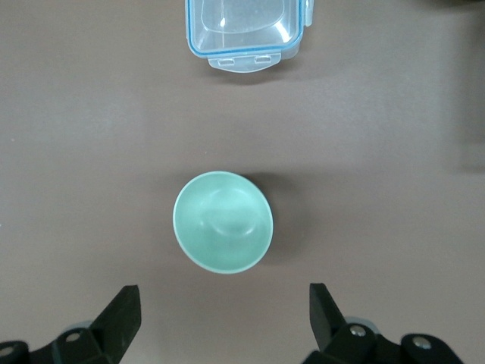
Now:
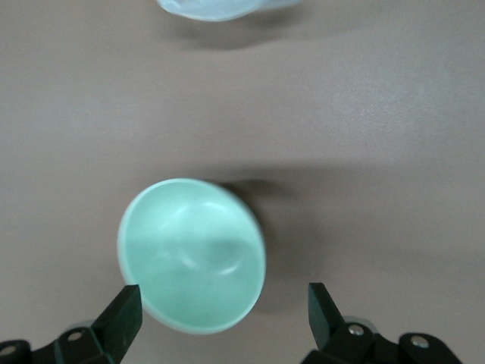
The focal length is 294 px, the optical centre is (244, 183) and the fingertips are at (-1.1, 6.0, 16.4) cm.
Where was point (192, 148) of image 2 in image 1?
[219, 151]
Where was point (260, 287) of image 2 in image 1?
[267, 246]
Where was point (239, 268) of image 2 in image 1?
[252, 234]
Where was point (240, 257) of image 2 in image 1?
[253, 226]
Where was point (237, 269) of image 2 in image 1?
[251, 234]
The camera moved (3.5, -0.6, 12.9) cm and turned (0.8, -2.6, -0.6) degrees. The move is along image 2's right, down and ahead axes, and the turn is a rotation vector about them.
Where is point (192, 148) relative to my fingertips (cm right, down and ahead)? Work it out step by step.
In image 1: (219, 151)
Lens distortion: small
Without the rotation = (219, 151) rotated by (-0.8, 2.6, 0.6) degrees = (233, 155)
Parallax in x = 233 - 192 = 41 px
Pixels from centre = 233 - 244 = -11 px
Depth = (focal length * move right - pixels from centre * move ahead) / parallax = (294 * 3.5 - (-11) * 12.9) / 41 = (1029 - (-141.9)) / 41 = 1170.9 / 41 = 28.6 cm
Right of the camera = (x - centre x) * depth / focal length = (192 - 244) * 28.6 / 294 = -5.1 cm
Down from the camera = (y - centre y) * depth / focal length = (148 - 183) * 28.6 / 294 = -3.4 cm
From the fingertips = (right, down, depth) - fingertips = (-5.1, -3.4, 28.6) - (-1.1, 6.0, 16.4) = (-4.0, -9.4, 12.2) cm
Between the fingers? no
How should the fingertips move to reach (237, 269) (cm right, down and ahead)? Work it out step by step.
In image 1: (251, 234)
Lens distortion: small
Without the rotation = (251, 234) rotated by (-0.8, 2.6, 0.6) degrees = (264, 238)
Parallax in y = 238 - 269 = -31 px
Pixels from centre = 238 - 183 = 55 px
Depth = (focal length * move down - pixels from centre * move ahead) / parallax = (294 * (-0.6) - 55 * 12.9) / (-31) = (-176.4 - 709.5) / (-31) = -885.9 / (-31) = 28.6 cm
Right of the camera = (x - centre x) * depth / focal length = (237 - 244) * 28.6 / 294 = -0.7 cm
Down from the camera = (y - centre y) * depth / focal length = (269 - 183) * 28.6 / 294 = 8.4 cm
From the fingertips = (right, down, depth) - fingertips = (-0.7, 8.4, 28.6) - (-1.1, 6.0, 16.4) = (0.4, 2.4, 12.2) cm
Between the fingers? no
